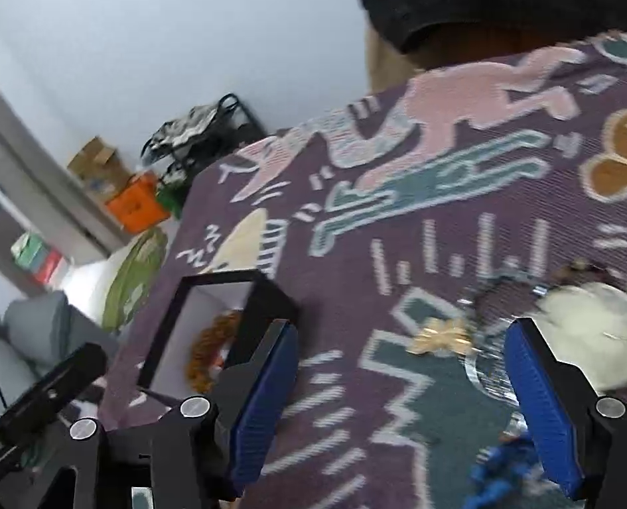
Straight-line distance, the surface at [417, 279] to the surface at [89, 344]: 22.7 cm.
Seen from the camera, the surface at [327, 56] lies further off than the surface at [186, 432] by about 157.3 cm.
A straight line from the surface at [327, 56] to the surface at [186, 432] would be 181.2 cm long.
Taking depth into account, the surface at [521, 12] and the surface at [353, 82] are 133.7 cm apart.
Of the surface at [353, 82] and the surface at [521, 12], the one farther from the camera is the surface at [353, 82].
Between the surface at [417, 279] and the surface at [89, 344], the one more in the foreground is the surface at [89, 344].
